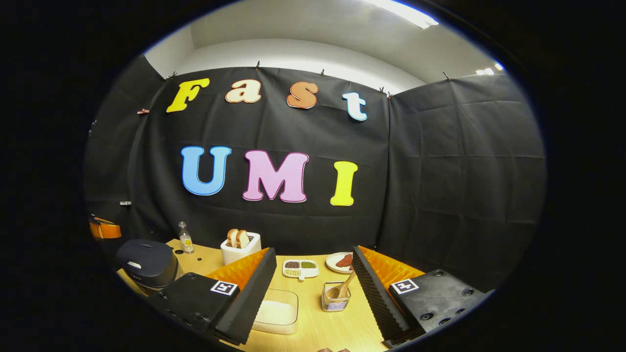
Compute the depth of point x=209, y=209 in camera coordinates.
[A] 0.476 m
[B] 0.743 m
B
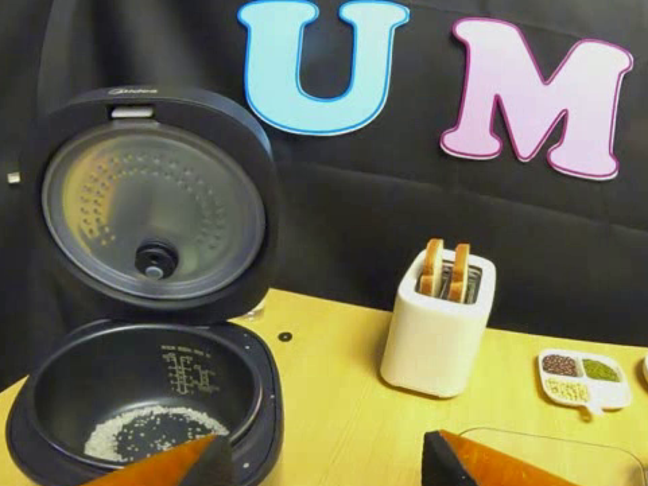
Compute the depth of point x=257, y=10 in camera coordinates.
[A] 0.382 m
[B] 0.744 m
B
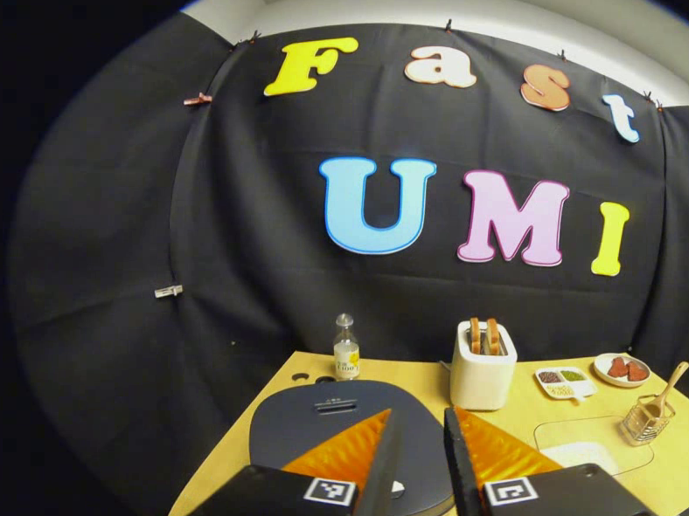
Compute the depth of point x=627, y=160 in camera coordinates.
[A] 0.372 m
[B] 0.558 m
B
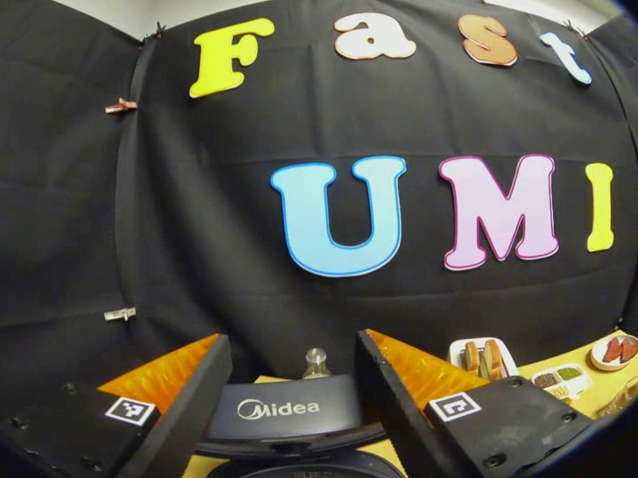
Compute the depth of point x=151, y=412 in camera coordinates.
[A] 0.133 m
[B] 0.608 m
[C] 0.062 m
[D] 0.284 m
C
